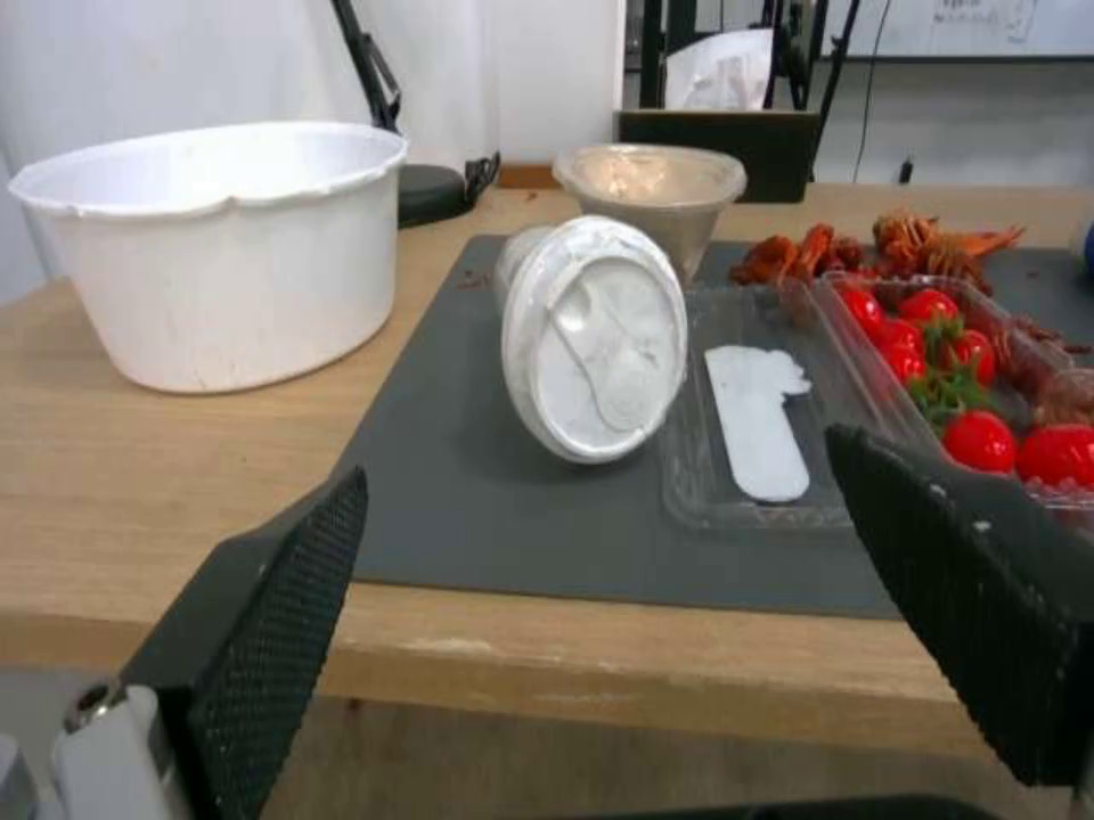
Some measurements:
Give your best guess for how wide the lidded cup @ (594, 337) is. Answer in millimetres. 84
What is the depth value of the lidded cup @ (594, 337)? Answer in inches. 9.6
